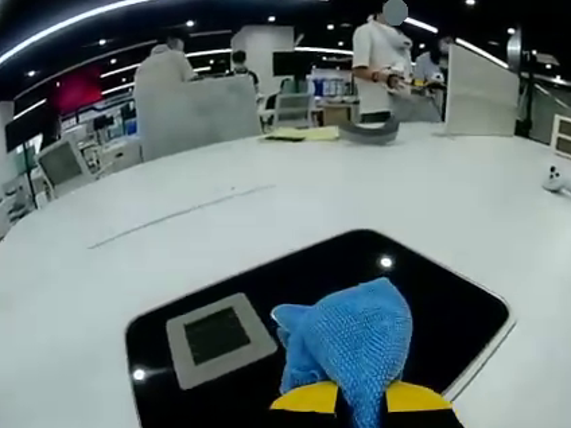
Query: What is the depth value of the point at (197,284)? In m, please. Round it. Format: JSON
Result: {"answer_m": 0.22}
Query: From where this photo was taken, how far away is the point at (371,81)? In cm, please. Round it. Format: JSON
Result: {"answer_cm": 136}
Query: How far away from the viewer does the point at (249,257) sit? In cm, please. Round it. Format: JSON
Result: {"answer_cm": 25}
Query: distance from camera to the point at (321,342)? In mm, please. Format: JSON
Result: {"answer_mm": 113}
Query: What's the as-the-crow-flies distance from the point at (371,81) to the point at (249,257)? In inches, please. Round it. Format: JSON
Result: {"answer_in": 56}
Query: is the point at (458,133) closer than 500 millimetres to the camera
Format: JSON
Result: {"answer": false}
